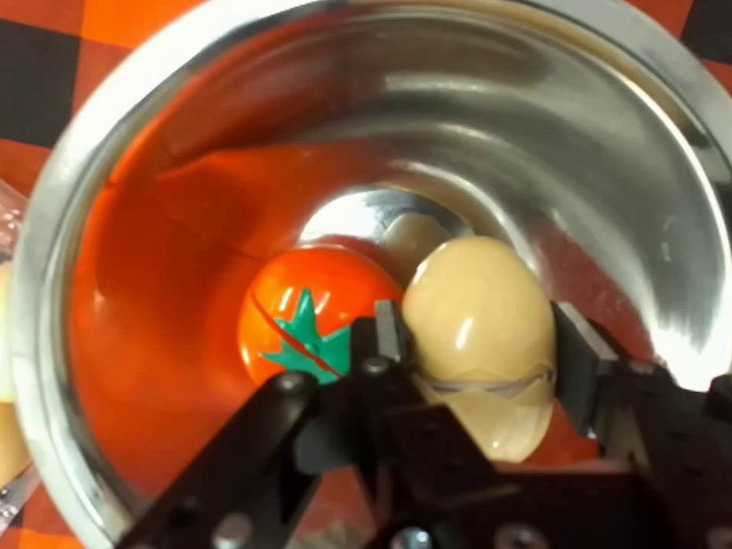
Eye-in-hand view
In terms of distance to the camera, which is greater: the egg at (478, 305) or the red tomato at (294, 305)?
the red tomato
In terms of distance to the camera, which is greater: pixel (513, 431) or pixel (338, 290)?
pixel (338, 290)
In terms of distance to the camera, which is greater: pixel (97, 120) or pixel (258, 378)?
pixel (258, 378)
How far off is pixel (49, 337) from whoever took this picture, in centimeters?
around 15.1 cm
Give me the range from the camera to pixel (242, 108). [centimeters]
around 16.3 cm
